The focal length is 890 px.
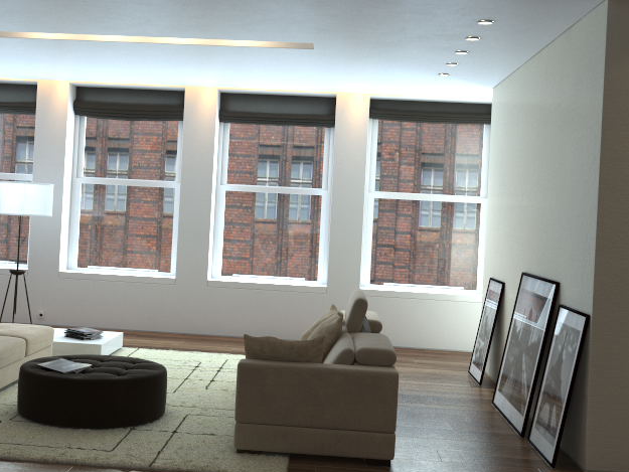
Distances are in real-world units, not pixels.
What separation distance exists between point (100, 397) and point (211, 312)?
4897mm

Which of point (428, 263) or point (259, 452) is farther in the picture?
point (428, 263)

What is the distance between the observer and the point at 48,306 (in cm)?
1084

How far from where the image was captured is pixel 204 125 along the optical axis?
35.3 ft

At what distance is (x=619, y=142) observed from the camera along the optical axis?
5.72 m

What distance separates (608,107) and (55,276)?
7.29 m

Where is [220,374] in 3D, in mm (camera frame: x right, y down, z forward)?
(-861, 1274, 8201)

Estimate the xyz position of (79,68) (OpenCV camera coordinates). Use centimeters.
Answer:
(-258, -183, 961)

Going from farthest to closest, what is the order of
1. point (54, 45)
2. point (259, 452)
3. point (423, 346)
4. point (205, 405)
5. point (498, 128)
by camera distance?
point (423, 346) → point (498, 128) → point (54, 45) → point (205, 405) → point (259, 452)

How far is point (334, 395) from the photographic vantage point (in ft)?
18.2

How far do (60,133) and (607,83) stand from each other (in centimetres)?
711

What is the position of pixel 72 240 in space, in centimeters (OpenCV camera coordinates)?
(-306, 5, 1115)

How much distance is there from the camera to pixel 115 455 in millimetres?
5356

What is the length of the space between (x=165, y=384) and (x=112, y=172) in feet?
17.5

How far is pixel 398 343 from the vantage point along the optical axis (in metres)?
10.8

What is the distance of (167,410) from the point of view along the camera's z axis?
664 centimetres

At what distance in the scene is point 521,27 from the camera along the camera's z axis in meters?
6.67

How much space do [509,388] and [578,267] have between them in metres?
1.55

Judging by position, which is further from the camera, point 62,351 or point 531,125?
point 62,351

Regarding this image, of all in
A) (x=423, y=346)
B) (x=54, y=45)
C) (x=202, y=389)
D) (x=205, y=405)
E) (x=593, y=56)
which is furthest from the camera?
(x=423, y=346)

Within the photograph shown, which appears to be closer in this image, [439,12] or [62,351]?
[439,12]

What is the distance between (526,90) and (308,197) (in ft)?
12.3

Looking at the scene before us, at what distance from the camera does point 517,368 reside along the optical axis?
7153 millimetres
